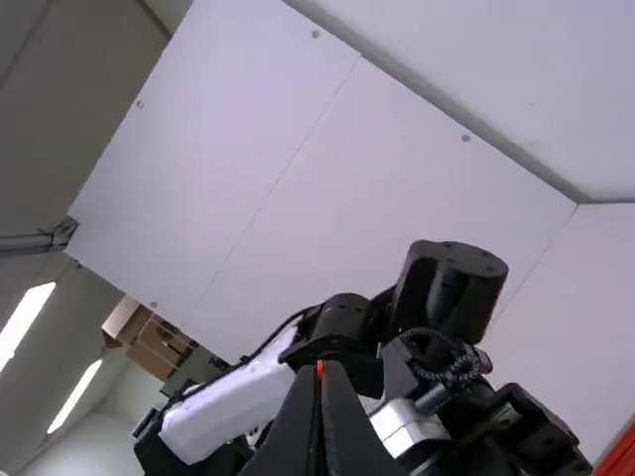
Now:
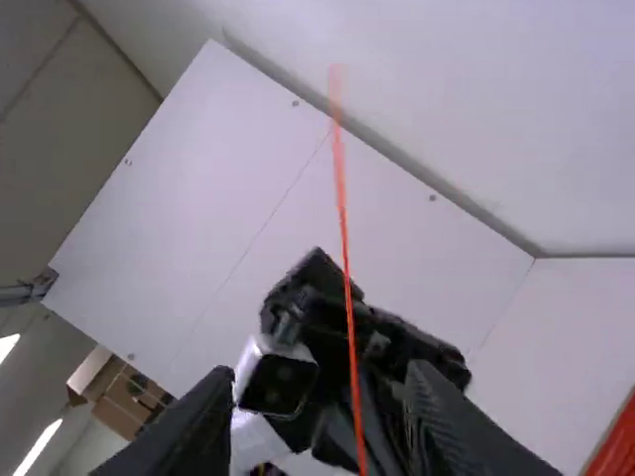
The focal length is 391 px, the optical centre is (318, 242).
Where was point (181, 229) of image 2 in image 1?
[198, 175]
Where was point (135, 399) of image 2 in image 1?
[165, 343]
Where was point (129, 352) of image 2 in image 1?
[152, 300]
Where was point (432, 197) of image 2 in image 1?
[465, 137]
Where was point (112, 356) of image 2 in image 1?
[142, 303]
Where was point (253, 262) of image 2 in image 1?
[273, 208]
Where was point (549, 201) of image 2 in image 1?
[602, 138]
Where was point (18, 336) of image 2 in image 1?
[54, 284]
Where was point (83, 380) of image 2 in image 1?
[117, 325]
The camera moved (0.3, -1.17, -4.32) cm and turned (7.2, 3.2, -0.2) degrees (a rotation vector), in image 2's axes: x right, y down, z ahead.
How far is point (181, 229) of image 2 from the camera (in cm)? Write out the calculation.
Same point in image 1: (198, 175)
Lens distortion: small
Corrected for the turn = (198, 175) rotated by (-7.2, -3.2, 0.2) degrees = (176, 224)
Parallax in x = 176 − 181 = -5 px, too small to triangulate
Estimated depth ≈ 94.0 cm
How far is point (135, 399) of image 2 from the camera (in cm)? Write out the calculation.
Same point in image 1: (165, 343)
Lens distortion: small
Corrected for the turn = (165, 343) rotated by (-7.2, -3.2, 0.2) degrees = (132, 400)
Parallax in x = 132 − 135 = -3 px, too small to triangulate
Estimated depth ≈ 264.4 cm
